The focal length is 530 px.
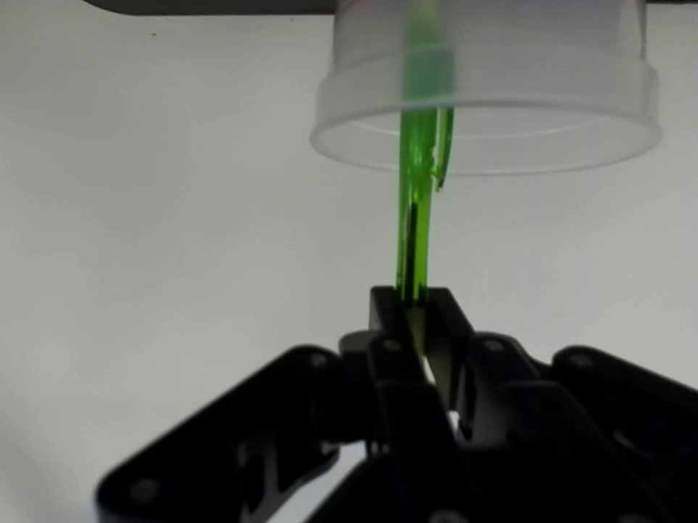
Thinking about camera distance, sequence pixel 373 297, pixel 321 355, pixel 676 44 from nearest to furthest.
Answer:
pixel 321 355
pixel 373 297
pixel 676 44

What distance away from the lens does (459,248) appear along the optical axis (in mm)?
433

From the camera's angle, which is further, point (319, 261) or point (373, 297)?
point (319, 261)

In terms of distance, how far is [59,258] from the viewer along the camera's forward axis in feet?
1.46

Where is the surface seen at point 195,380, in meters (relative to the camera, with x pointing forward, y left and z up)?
(0.448, 0.131, -0.102)

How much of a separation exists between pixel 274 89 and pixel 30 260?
10.10 inches

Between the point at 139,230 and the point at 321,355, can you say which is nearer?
the point at 321,355

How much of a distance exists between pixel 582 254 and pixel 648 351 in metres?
0.09

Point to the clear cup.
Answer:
(540, 80)

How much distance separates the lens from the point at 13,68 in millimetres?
434

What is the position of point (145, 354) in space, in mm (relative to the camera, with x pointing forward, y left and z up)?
(448, 175, -81)

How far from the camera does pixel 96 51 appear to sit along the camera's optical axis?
0.43m

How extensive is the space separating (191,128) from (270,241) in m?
0.12

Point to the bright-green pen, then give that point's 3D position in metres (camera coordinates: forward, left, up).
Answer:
(416,197), at (0.165, -0.021, 0.020)

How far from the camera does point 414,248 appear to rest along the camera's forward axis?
0.17m

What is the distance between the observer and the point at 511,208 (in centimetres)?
43.1

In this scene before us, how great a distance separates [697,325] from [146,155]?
0.46m

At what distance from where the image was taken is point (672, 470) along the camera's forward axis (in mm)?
107

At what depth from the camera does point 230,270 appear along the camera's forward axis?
1.450 ft
